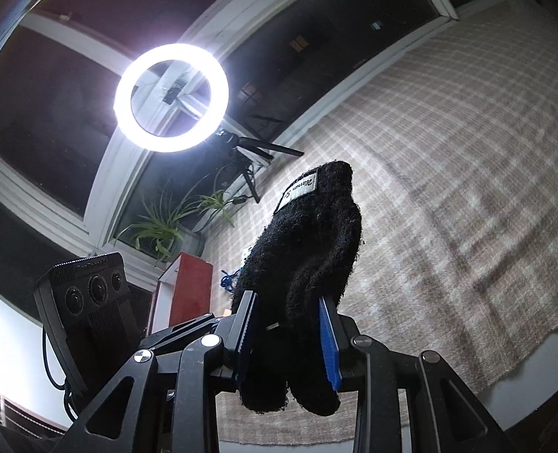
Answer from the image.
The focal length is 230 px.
Which of point <280, 336> or point <438, 157> is the shorter distance from the camera? -> point <280, 336>
Can you tell how far point <455, 337> is from the camera (cm)? Roughly is fine. Digits only. -> 16
Range to point <217, 204> (cm)? Roughly is fine. Digits only. -> 66
I need to know: is point <403, 156> nearer the camera than point <352, 67> is? -> yes
So how far away from us is point <169, 258> in this picture (cm)? Roughly is fine. Digits only. -> 70
